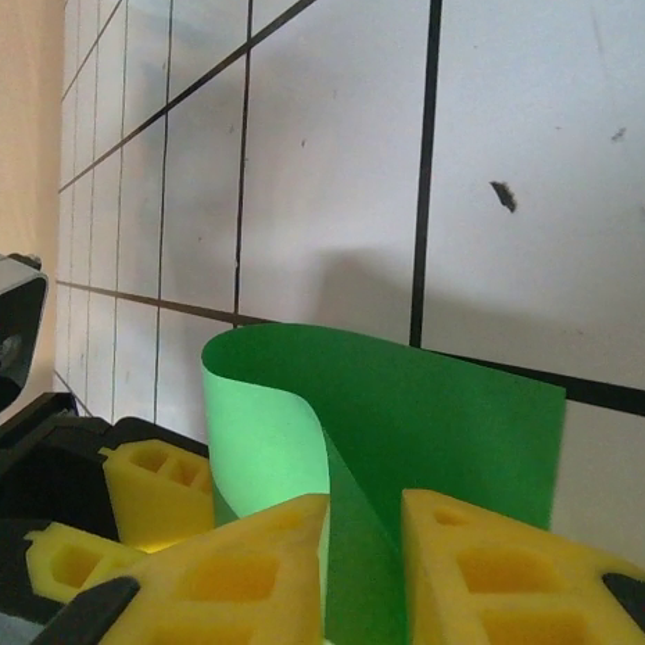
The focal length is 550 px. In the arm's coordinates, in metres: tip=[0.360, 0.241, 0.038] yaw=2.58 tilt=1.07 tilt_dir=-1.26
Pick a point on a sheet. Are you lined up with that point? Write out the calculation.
Sheet: pixel (451, 423)
Where the gripper would land if lowered vertically: (365, 520)
Error right in the image ≈ -0.002 m
Error up in the image ≈ 0.016 m
Image right, in the arm's axes = (cos(yaw), sin(yaw)) = (cos(2.58), sin(2.58)) = (-0.846, 0.533)
Image up, in the arm's axes = (-sin(yaw), cos(yaw)) = (-0.533, -0.846)
Move = error right × image right + error up × image up = -0.002 × (-0.846, 0.533) + 0.016 × (-0.533, -0.846) = (-0.007, -0.015) m
Target = tip + move = (0.360, 0.241) + (-0.007, -0.015) = (0.353, 0.226) m
Length of the move = √((-0.007)² + (-0.015)²) = 0.017 m
Lined up (within 0.02 m)? 0.017 < 0.02, so yes
